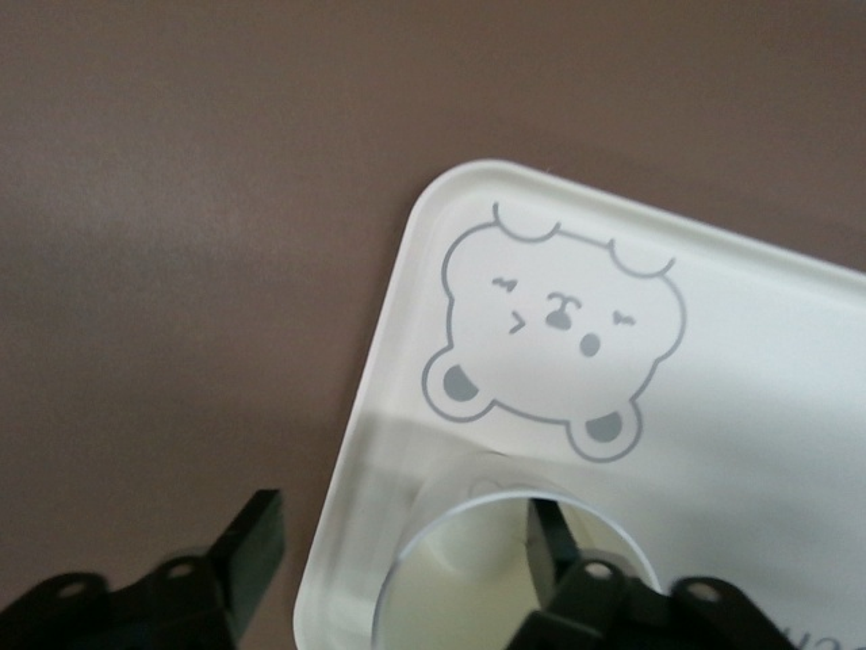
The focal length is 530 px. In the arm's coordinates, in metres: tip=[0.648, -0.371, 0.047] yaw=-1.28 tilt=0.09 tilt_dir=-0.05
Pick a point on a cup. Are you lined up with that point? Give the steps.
Cup: at (467, 582)
Going straight down, the gripper lands at: (404, 529)
Gap right in the picture ≈ 0.022 m
Gap up in the picture ≈ -0.038 m
Picture right, in the arm's axes = (cos(yaw), sin(yaw)) = (cos(-1.28), sin(-1.28)) = (0.287, -0.958)
Picture up, in the arm's axes = (-sin(yaw), cos(yaw)) = (0.958, 0.287)
Move = gap right × picture right + gap up × picture up = 0.022 × (0.287, -0.958) + (-0.038) × (0.958, 0.287) = (-0.030, -0.032) m
Goal = tip + move = (0.648, -0.371) + (-0.030, -0.032) = (0.618, -0.403) m
Distance to move = √((-0.030)² + (-0.032)²) = 0.044 m
Lined up (within 0.02 m)? 0.044 ≥ 0.02, so no
